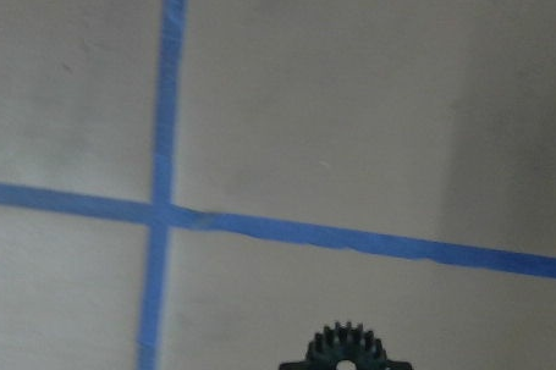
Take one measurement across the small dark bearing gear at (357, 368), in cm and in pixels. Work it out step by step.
Real span ≈ 2.2 cm
Endpoints: (308, 368), (389, 368)
Apparent span = 389 - 308 = 81 px
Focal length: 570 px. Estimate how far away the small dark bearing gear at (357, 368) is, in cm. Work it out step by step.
Depth = focal length * real span / apparent span = 570 * 2.2 / 81 = 15.5 cm
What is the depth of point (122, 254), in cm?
26.0
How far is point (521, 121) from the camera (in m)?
0.251
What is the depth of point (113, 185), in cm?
25.4
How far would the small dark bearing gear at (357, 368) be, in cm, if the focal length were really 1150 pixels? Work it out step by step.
Depth = focal length * real span / apparent span = 1150 * 2.2 / 81 = 31.2 cm
